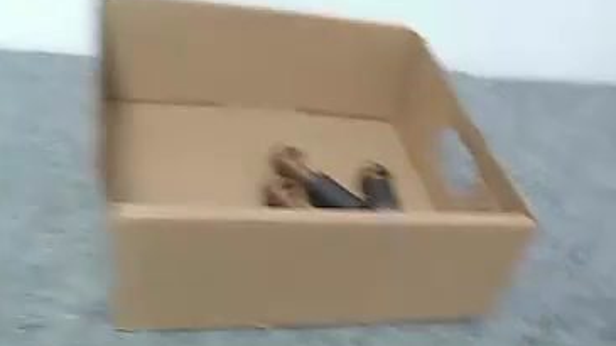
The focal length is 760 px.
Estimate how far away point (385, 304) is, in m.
0.368
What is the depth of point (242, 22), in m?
0.442
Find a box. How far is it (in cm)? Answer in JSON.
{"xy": [210, 86], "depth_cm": 46.3}
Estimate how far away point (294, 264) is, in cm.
33.0
